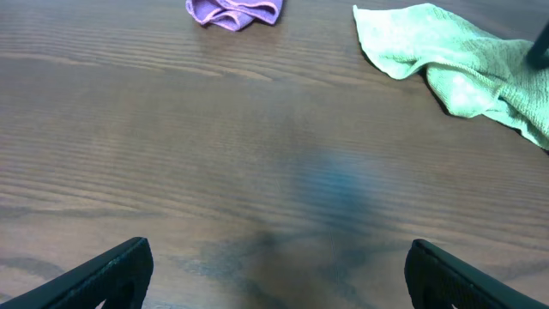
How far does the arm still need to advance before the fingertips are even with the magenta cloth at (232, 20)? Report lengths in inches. about 14 inches
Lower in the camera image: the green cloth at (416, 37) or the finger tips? the finger tips
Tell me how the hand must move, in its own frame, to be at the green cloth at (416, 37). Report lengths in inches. right: 7 inches, up: 2 inches, forward: 13 inches
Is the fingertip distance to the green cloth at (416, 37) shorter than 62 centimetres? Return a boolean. true
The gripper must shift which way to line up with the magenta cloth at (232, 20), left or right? left
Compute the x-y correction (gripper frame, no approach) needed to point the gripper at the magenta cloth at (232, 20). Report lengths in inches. left: 2 inches, up: 3 inches
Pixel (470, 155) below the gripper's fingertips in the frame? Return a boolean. false
